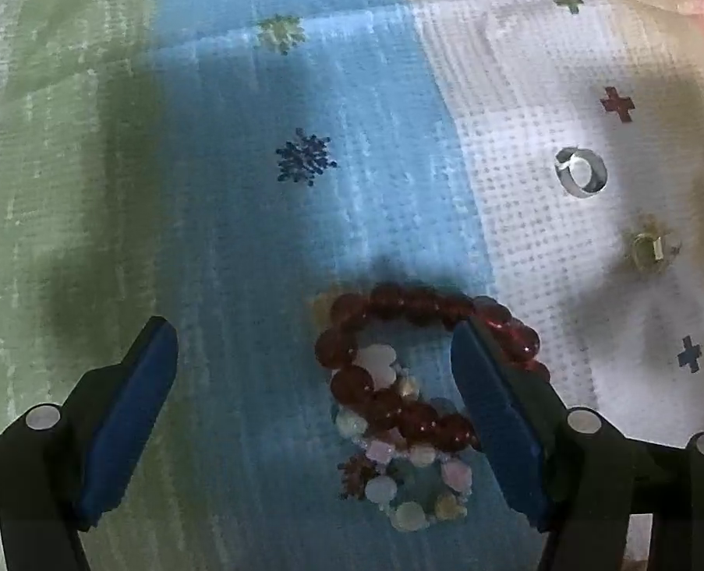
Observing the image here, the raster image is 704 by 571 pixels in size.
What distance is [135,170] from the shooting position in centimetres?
16.6

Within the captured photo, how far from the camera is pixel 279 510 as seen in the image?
0.15m

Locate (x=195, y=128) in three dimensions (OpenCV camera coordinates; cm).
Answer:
(-6.1, -6.0, 17.1)

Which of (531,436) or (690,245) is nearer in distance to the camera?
(531,436)

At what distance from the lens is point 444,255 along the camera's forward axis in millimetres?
169

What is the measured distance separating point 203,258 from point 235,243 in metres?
0.01

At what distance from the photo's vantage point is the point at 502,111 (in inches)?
7.03

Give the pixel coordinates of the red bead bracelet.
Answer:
(353, 385)

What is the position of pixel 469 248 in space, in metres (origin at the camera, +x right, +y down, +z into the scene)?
(0.043, -0.013, 0.170)

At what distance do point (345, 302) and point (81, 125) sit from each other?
129 millimetres

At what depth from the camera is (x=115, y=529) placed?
138 millimetres

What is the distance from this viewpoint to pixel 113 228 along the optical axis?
161 millimetres

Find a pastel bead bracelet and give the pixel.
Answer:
(411, 479)

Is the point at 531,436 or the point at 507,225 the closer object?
the point at 531,436

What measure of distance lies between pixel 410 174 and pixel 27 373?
0.529ft

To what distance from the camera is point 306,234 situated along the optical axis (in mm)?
168

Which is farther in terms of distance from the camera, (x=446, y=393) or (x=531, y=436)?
(x=446, y=393)

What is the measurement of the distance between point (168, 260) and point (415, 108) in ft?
0.36

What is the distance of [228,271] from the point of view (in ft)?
0.54
